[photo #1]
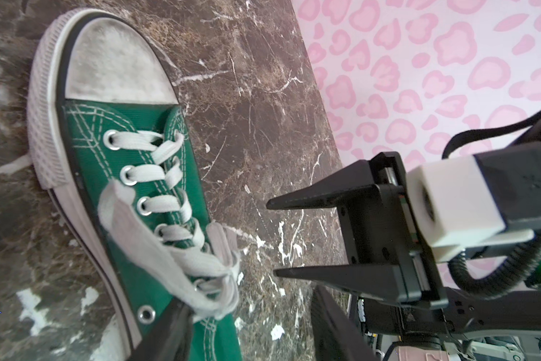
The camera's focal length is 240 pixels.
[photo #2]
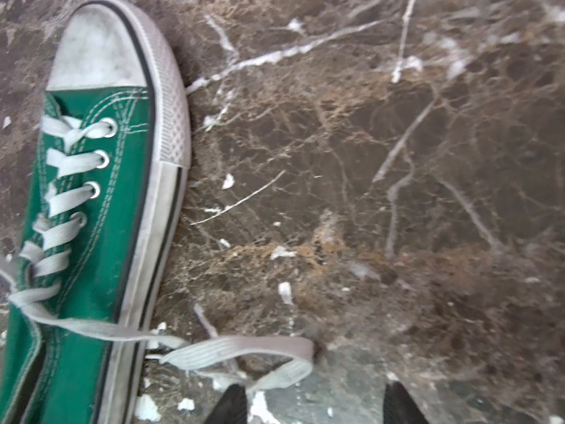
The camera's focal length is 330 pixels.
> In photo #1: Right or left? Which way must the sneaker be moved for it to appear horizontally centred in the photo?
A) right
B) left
A)
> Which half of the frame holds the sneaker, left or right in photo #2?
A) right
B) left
B)
